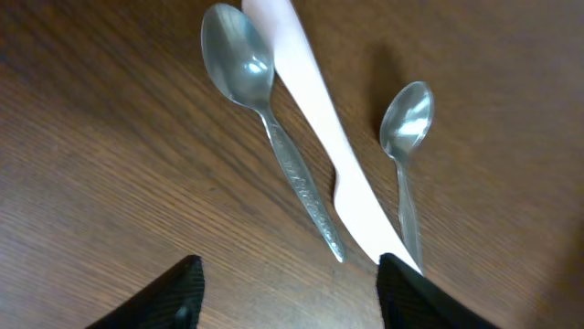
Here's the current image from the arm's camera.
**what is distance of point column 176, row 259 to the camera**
Point column 176, row 259 sits about 13.7 centimeters away.

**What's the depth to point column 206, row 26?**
11.0 centimeters.

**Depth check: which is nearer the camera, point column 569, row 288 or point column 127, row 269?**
The nearer one is point column 127, row 269.

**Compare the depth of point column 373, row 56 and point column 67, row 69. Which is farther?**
Point column 373, row 56.

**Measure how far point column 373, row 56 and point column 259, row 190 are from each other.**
It comes to 8.9 centimeters.

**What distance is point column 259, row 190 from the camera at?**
Around 14.3 centimeters.

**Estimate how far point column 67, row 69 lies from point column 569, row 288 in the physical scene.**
Roughly 31.9 centimeters in a straight line.

